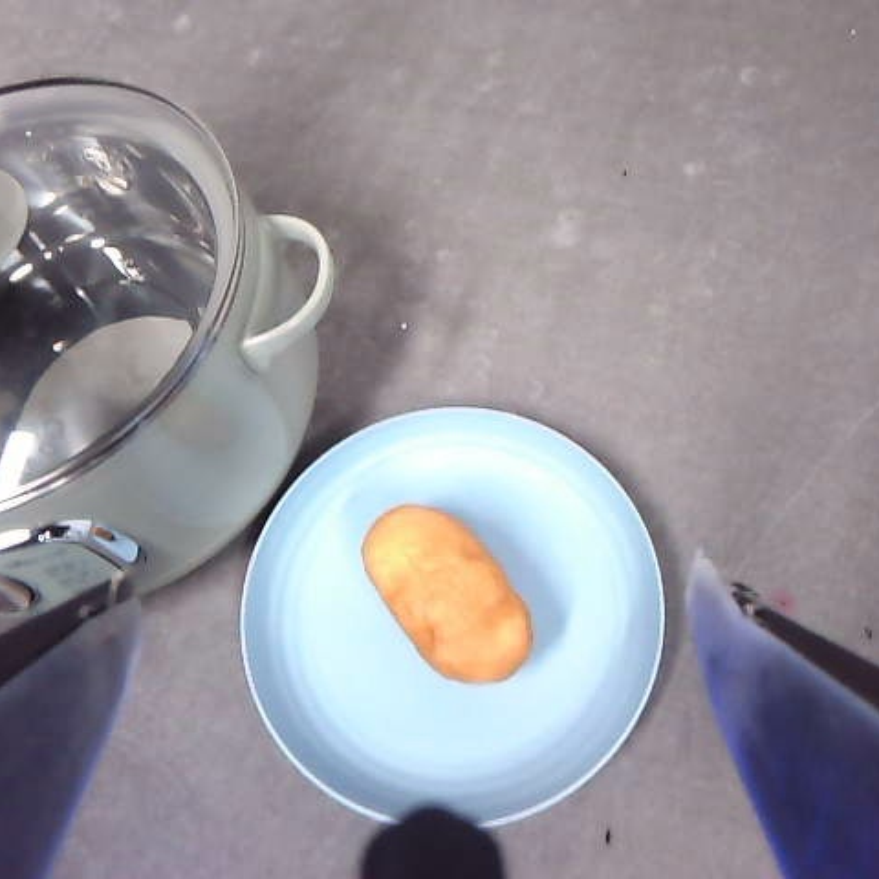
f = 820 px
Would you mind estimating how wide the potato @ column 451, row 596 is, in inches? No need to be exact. 2 in
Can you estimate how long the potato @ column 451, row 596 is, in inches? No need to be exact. 3 in
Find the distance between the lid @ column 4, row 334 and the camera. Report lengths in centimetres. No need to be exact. 47 cm
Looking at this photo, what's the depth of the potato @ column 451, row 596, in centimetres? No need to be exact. 35 cm
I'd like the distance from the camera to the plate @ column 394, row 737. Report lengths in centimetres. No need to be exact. 38 cm
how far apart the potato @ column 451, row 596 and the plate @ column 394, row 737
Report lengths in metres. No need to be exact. 0.08 m
